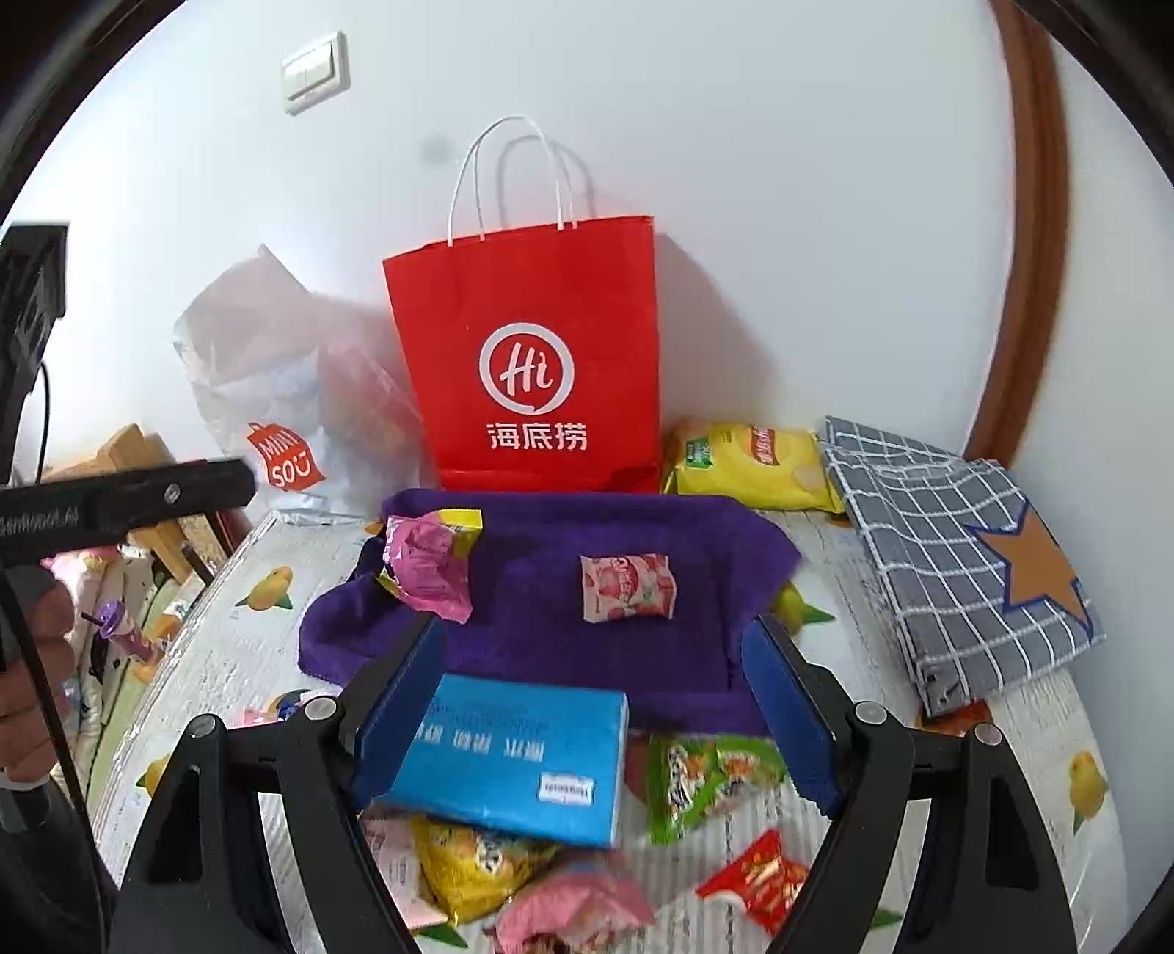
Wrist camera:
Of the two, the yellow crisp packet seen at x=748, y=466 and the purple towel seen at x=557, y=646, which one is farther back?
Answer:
yellow crisp packet
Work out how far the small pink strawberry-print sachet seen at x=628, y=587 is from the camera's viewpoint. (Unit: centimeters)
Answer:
34.1
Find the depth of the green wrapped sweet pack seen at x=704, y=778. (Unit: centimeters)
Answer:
19.8
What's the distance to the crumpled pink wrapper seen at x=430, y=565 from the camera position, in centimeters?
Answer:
33.1
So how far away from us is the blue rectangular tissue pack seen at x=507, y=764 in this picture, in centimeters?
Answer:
19.7
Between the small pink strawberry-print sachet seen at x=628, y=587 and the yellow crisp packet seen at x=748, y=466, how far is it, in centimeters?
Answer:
18.1
